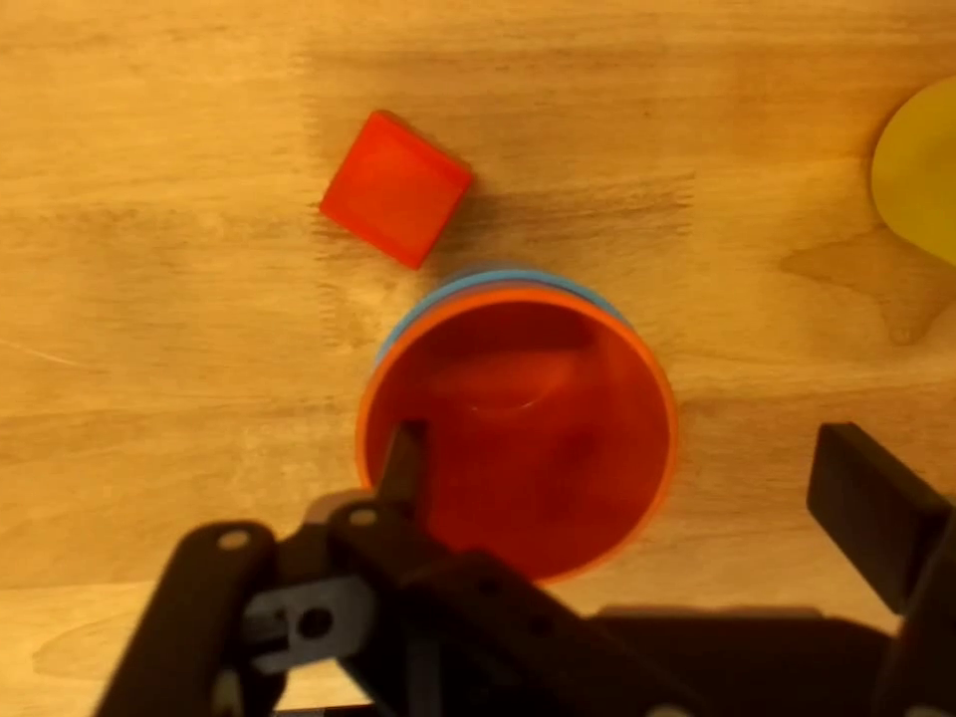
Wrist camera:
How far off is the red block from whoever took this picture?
23.0 cm.
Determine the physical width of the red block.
3.7 cm.
